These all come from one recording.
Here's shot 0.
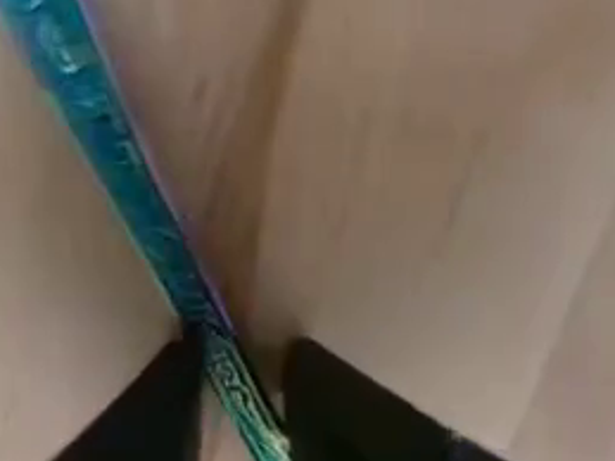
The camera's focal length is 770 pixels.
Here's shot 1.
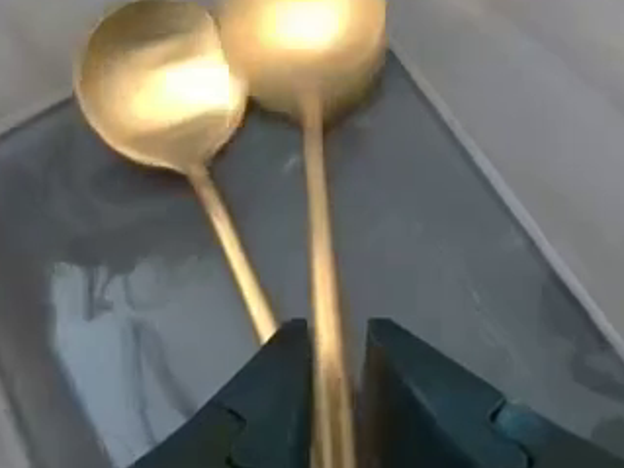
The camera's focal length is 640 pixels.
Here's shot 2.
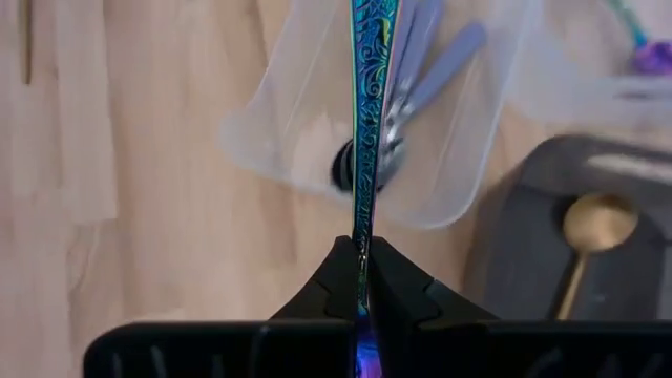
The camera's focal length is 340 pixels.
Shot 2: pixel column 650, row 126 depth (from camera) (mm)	240
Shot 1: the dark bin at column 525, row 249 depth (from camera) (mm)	144
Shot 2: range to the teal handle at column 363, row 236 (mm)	99
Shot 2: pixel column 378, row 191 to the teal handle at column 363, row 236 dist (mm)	155
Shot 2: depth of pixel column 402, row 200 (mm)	249
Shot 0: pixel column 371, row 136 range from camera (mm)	88
